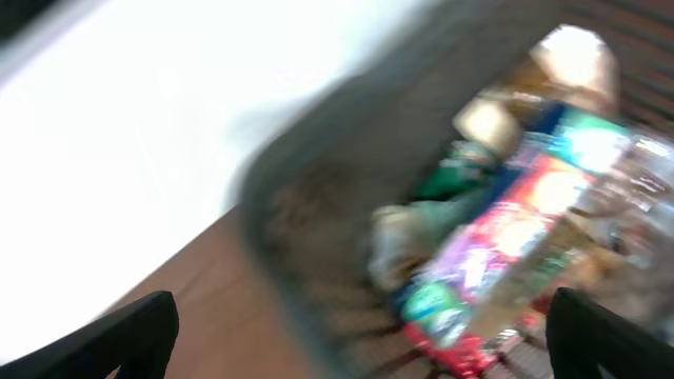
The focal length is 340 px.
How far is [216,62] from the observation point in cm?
44.9

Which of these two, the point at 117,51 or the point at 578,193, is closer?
the point at 578,193

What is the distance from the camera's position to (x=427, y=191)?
459mm

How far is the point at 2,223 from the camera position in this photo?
0.447m

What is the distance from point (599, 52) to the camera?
0.359m

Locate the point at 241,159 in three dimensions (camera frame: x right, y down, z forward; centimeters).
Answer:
(-17.0, -5.3, 59.6)

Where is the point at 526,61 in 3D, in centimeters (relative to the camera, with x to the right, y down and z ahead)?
(21.6, -14.9, 39.2)

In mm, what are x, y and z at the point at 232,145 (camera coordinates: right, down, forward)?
(-177, -73, 564)

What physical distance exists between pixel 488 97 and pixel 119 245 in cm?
62.3

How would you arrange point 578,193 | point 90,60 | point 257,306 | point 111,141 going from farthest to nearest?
point 257,306
point 111,141
point 90,60
point 578,193

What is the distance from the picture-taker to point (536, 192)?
32.3cm

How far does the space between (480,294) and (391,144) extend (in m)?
0.189

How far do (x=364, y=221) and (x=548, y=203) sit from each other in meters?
0.222

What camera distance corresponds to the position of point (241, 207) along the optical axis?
1.038 feet

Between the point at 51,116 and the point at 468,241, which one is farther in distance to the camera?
the point at 51,116

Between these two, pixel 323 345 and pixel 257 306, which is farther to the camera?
pixel 257 306

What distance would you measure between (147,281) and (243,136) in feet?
1.206

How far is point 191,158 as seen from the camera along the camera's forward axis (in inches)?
21.17

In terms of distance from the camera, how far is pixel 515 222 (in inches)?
12.72

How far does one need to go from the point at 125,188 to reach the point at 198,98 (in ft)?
0.600

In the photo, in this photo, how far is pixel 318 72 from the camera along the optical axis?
1.818 ft

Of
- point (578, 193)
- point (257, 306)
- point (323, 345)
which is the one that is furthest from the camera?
point (257, 306)

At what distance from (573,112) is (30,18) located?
0.525 m
